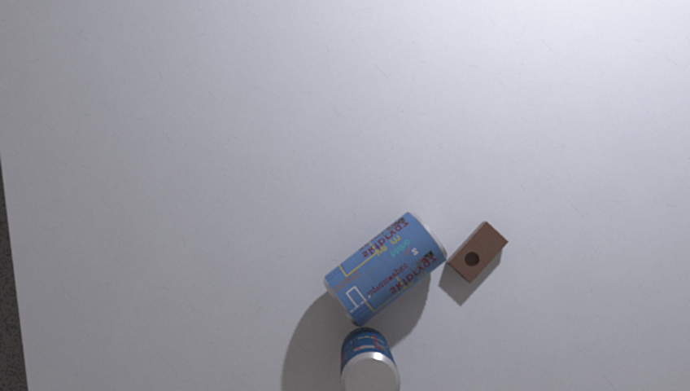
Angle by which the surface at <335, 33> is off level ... 0 degrees
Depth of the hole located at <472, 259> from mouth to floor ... 1.0 cm
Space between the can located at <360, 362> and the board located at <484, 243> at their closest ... 10.8 cm
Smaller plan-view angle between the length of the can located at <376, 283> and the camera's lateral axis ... 38 degrees
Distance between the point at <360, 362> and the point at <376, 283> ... 9.4 cm
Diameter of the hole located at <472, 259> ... 1.7 cm
